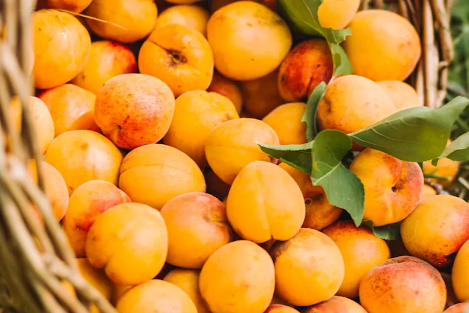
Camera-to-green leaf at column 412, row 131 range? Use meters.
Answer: 0.519 metres.
